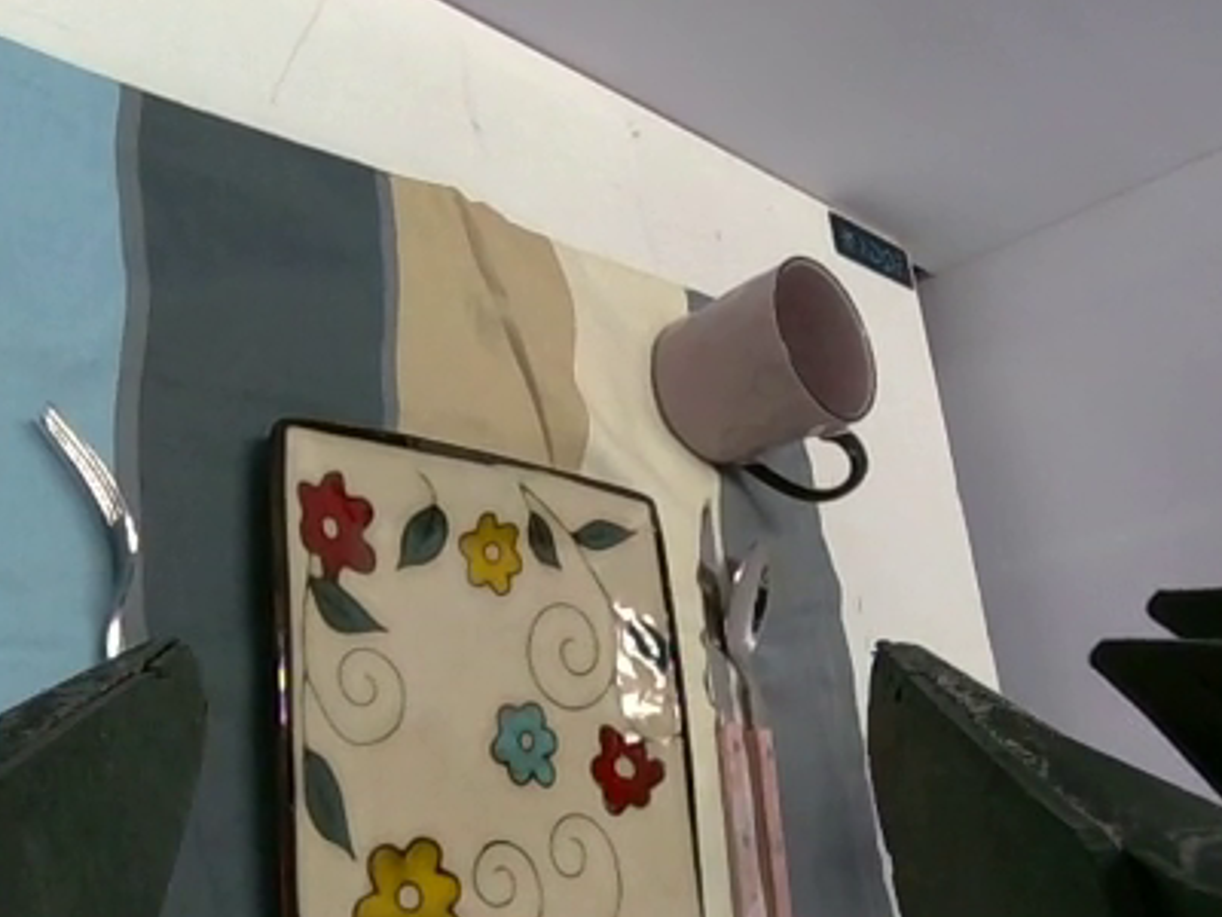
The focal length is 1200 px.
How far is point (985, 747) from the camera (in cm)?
10.6
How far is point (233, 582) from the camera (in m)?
0.42
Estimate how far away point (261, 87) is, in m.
0.50
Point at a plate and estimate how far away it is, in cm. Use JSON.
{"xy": [484, 765], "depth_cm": 47.7}
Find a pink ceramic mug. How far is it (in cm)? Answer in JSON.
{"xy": [768, 368], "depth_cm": 58.5}
